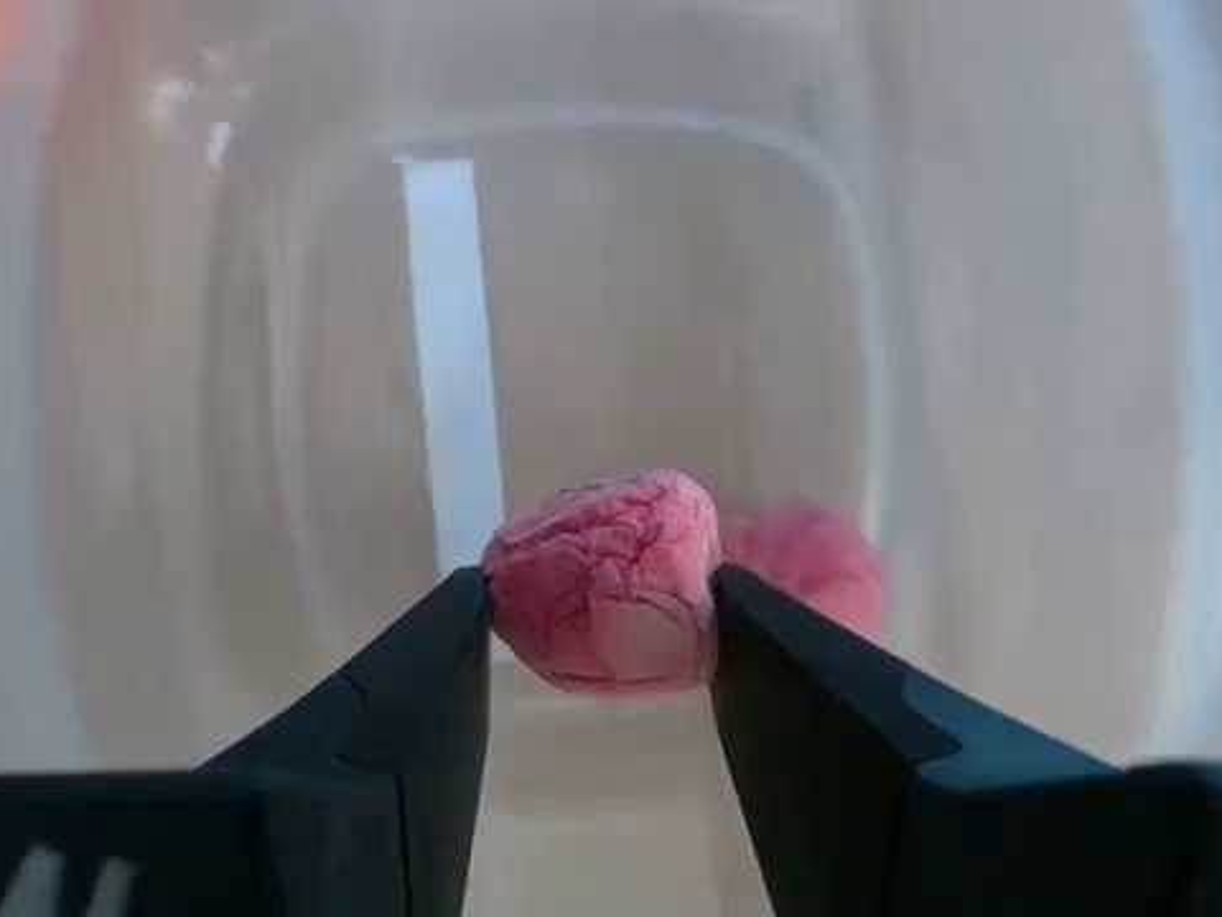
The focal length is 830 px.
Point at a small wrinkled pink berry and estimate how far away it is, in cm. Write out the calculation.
Pixel: (602, 561)
Opposite edges: (492, 582), (706, 582)
Size in the image = 706 − 492 = 214 px
Real size ≈ 2.6 cm
Distance = focal length × real size / size in the image = 830 × 2.6 / 214 = 10.1 cm
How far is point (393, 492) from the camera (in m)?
0.15
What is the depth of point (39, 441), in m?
0.14
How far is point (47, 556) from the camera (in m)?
0.15
